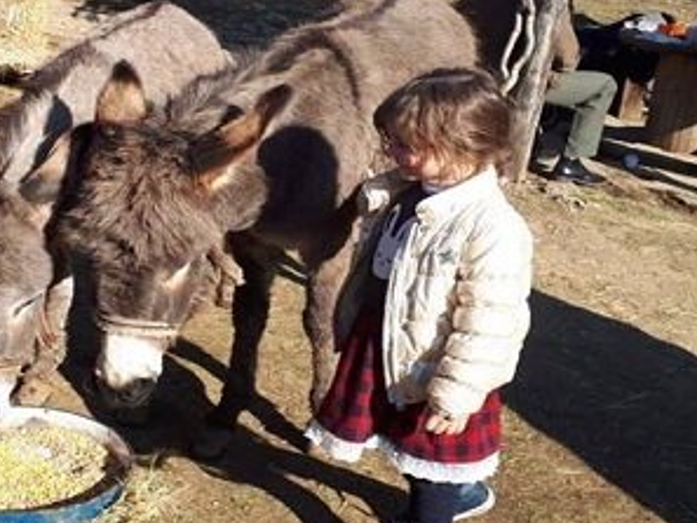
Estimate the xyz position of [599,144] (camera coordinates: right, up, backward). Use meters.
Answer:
(2.07, 0.97, -8.48)

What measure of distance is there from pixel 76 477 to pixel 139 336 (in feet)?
2.42

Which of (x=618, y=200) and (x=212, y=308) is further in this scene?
(x=618, y=200)

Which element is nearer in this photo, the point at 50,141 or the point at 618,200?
the point at 50,141

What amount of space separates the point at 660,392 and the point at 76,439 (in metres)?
2.70

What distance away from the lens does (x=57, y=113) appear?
12.8ft

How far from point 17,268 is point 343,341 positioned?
3.47 ft

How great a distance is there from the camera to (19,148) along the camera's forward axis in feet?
12.1

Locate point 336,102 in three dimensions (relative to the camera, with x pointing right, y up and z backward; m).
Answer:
(-0.05, 0.62, -3.97)

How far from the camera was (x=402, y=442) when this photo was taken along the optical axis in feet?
10.2

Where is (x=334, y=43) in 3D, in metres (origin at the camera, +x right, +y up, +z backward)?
(-0.06, 0.92, -4.28)

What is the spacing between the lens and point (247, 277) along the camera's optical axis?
4180mm

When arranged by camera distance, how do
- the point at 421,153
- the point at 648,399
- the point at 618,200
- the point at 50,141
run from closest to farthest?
the point at 421,153 → the point at 50,141 → the point at 648,399 → the point at 618,200

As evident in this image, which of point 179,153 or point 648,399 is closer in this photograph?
point 179,153

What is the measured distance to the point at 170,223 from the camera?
10.4ft

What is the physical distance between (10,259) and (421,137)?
1.36 m

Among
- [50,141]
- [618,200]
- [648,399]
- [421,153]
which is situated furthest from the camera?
[618,200]

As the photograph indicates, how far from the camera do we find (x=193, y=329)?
5105 millimetres

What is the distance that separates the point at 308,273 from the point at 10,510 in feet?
4.54

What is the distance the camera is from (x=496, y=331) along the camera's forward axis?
285 centimetres

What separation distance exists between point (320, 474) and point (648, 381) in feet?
6.07

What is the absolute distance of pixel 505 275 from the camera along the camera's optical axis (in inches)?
112

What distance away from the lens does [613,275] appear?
20.6ft
